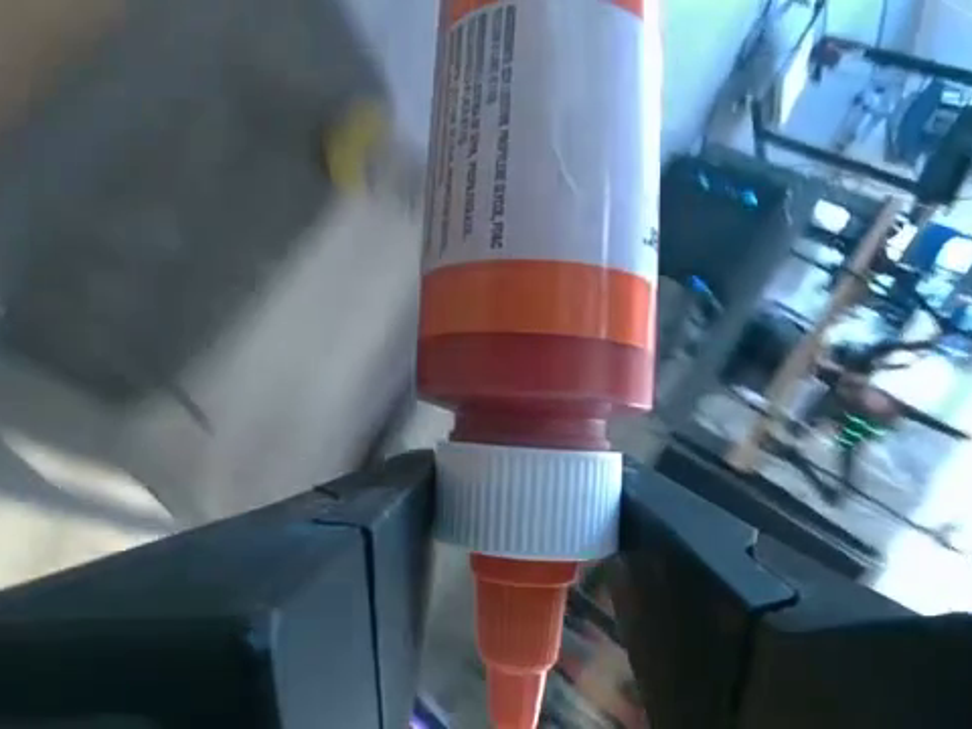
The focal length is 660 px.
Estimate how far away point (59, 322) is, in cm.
22.9
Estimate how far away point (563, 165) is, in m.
0.093
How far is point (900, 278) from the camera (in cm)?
305.0
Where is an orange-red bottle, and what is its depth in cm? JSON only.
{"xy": [537, 322], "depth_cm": 9.2}
